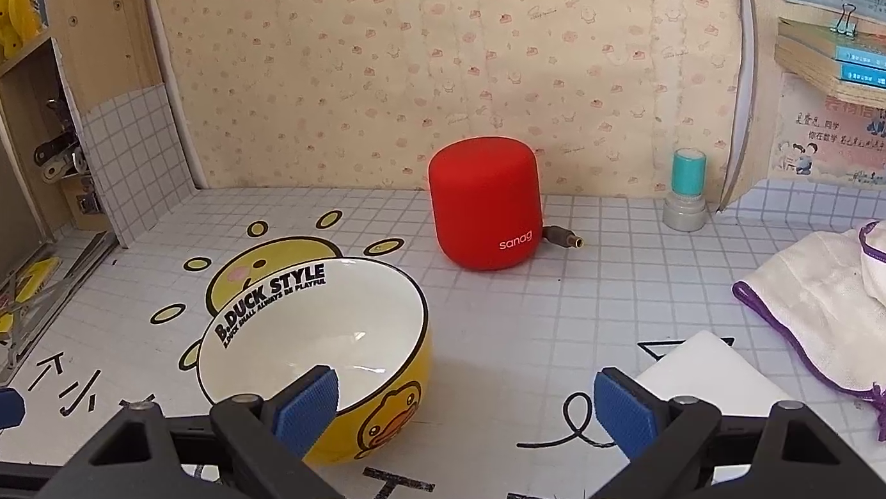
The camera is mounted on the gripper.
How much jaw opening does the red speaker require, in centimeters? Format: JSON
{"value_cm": 7.6}

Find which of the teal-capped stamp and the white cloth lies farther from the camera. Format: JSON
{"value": "teal-capped stamp"}

